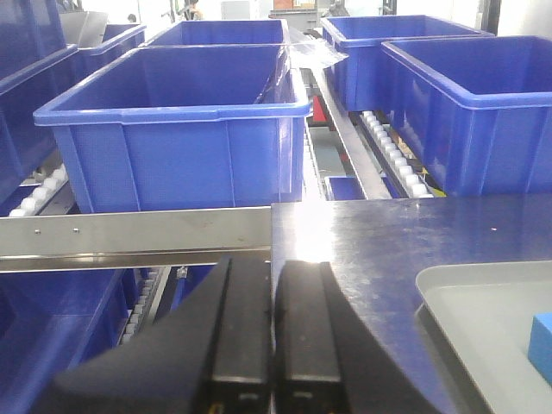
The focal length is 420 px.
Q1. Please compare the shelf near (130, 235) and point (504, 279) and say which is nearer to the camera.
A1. Going with point (504, 279).

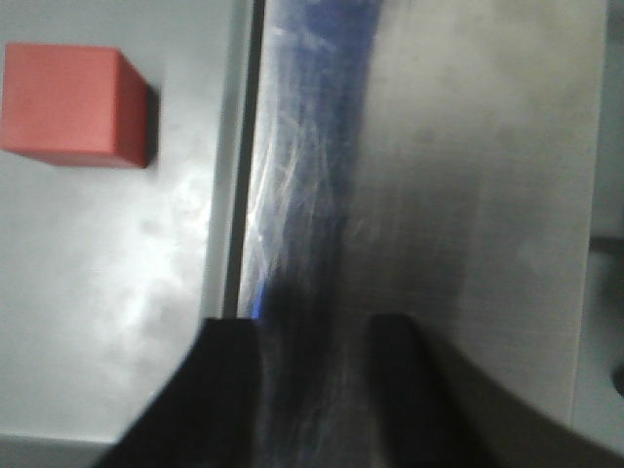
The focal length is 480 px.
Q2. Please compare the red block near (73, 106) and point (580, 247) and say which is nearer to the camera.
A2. Going with the red block near (73, 106).

